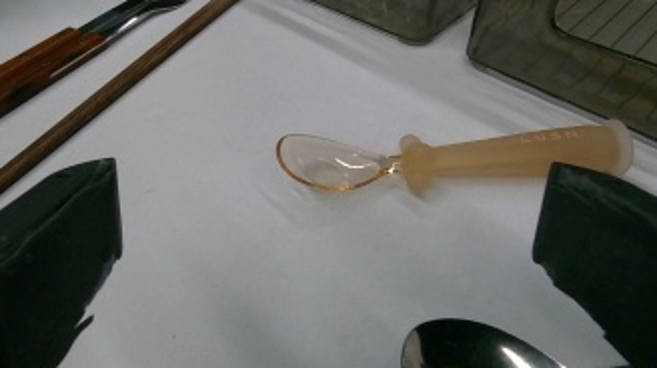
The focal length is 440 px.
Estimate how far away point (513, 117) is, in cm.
18.9
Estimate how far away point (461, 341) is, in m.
0.11
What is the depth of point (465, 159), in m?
0.17
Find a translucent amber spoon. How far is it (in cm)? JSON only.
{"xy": [331, 165], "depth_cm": 18.2}
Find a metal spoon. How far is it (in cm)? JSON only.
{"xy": [455, 349], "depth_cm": 11.2}
